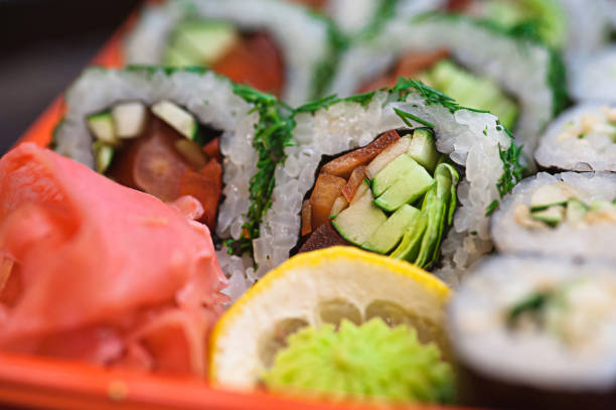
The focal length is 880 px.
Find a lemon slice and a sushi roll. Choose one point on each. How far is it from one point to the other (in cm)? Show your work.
Lemon slice: pixel (320, 305), depth ≈ 13.8 cm
Sushi roll: pixel (390, 179), depth ≈ 14.9 cm
Difference across the image ≈ 2.3 cm
Depth difference = 14.9 - 13.8 = 1.1 cm
Distance = √(difference across the image² + depth difference²) = √(2.3² + 1.1²) = 2.5 cm
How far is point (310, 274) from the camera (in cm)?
13.7
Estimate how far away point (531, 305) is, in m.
0.116
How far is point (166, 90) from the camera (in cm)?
17.0
